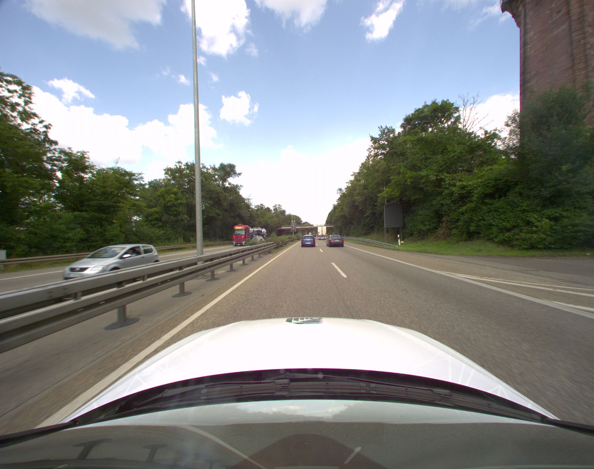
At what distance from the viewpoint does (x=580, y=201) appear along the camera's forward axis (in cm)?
1028

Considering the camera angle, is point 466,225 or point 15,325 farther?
point 466,225

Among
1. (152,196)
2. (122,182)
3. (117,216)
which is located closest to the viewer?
(122,182)

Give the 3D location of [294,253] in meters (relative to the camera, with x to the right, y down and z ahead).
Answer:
(-0.54, 1.73, 19.21)

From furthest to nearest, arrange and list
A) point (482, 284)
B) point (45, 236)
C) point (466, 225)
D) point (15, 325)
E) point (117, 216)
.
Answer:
point (117, 216) > point (45, 236) > point (466, 225) > point (482, 284) > point (15, 325)

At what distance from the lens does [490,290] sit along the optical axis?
592 centimetres

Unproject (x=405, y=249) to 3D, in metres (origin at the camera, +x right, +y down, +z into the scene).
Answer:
(8.72, 1.36, 18.61)

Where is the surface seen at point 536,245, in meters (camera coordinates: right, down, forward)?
(11.55, 0.60, 10.90)

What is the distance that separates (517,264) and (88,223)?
32562 millimetres

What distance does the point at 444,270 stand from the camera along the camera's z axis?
9.24m

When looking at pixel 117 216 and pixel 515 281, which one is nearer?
pixel 515 281

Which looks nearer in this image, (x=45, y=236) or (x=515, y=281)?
(x=515, y=281)

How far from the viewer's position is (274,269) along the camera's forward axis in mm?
10238

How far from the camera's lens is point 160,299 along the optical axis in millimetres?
6068

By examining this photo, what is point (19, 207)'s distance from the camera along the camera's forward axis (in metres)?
15.6

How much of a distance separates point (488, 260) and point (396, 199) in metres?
18.0

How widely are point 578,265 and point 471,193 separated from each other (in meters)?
8.77

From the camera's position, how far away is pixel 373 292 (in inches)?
231

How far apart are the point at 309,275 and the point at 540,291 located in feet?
21.4

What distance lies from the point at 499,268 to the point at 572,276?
2073 mm

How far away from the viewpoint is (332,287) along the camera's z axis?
6.58 meters

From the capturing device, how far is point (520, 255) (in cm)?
1096

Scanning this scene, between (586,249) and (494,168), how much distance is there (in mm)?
6572
